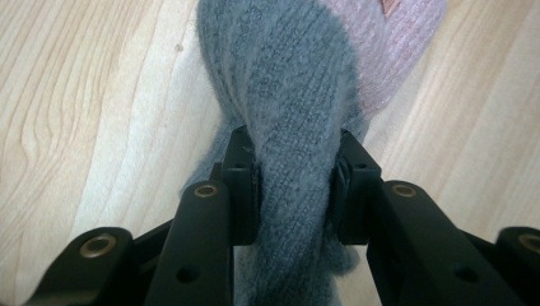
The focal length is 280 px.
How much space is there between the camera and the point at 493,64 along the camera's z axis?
13.9cm

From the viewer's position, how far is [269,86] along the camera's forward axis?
81 mm

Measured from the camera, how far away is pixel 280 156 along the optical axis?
0.268 ft

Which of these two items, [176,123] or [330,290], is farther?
[176,123]

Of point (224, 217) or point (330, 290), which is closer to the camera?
point (224, 217)

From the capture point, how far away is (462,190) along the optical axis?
0.135 meters

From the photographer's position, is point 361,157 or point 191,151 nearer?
point 361,157

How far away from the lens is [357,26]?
82mm

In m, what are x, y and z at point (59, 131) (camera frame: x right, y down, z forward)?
(-0.107, -0.011, 0.140)

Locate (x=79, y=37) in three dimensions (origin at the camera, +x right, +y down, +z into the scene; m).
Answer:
(-0.099, -0.060, 0.143)

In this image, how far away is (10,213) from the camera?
13.7 centimetres

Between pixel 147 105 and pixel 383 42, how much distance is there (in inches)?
4.41

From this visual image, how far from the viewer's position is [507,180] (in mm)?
135

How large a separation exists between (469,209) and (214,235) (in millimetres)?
133

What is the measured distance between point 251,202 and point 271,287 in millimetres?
27

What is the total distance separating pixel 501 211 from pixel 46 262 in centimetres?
22.5

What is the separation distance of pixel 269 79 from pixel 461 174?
0.115 metres

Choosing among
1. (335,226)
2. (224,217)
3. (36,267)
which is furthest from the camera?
(36,267)

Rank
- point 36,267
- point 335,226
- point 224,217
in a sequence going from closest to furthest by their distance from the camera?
point 224,217
point 335,226
point 36,267

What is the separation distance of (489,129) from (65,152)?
0.701ft

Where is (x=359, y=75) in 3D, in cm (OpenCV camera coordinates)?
(3.0, -2.6, 9.2)

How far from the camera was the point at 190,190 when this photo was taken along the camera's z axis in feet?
0.250

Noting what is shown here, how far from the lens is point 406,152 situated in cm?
13.7
